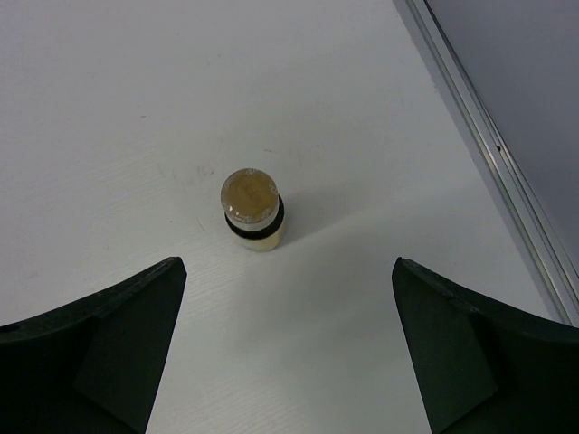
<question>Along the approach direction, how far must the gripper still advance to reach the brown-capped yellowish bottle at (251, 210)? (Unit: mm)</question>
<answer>31</answer>
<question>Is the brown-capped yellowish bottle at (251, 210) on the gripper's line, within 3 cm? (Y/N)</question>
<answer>Y</answer>
